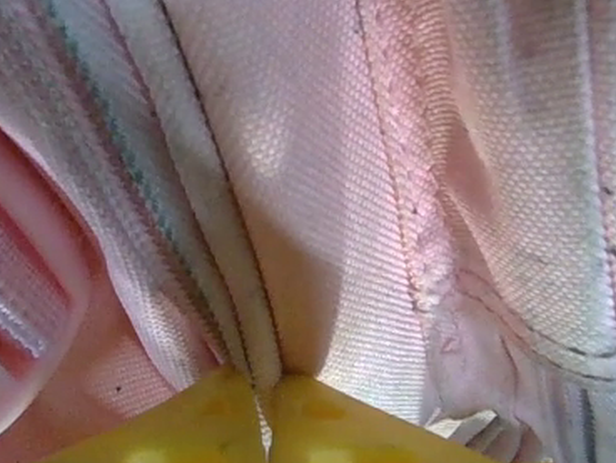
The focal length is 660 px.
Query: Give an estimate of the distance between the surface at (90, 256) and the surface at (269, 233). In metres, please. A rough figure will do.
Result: They're about 0.03 m apart.
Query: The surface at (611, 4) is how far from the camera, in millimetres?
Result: Roughly 73 mm from the viewpoint.
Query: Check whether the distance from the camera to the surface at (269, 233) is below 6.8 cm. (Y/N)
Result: N
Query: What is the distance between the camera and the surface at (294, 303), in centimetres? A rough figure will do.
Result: Looks like 10 cm.
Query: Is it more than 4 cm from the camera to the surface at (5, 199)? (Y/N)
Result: Y
